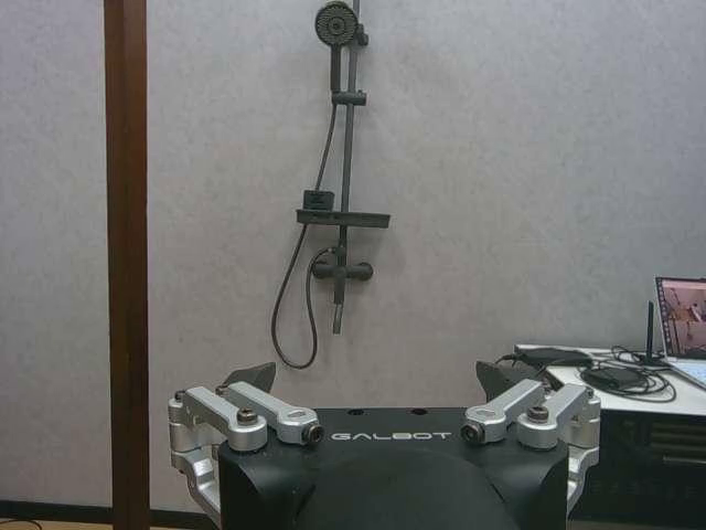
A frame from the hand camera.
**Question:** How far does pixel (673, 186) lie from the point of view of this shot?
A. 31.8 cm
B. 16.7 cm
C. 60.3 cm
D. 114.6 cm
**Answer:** D

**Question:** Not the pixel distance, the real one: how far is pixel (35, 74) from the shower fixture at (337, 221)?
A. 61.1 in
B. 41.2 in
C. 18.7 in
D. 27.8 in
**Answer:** B

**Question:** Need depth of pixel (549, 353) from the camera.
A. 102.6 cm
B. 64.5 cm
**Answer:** A

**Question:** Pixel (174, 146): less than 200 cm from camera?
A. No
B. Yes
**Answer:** B

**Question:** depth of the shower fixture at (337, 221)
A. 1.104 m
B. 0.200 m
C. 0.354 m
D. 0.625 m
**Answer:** A

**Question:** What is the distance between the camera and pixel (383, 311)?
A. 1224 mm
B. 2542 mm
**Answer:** A

